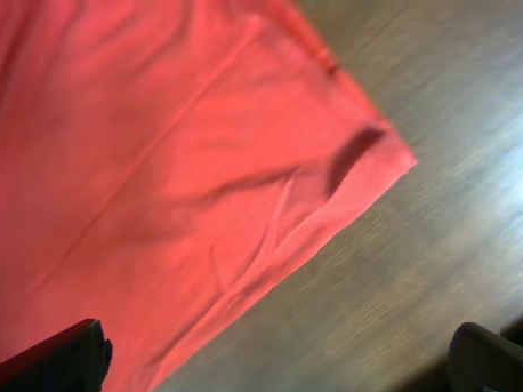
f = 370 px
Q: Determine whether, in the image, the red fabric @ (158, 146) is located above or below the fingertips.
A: The red fabric @ (158, 146) appears above the fingertips in the image.
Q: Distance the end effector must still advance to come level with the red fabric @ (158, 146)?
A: Roughly 21.4 cm.
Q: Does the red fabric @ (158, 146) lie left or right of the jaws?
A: Left, that's it.
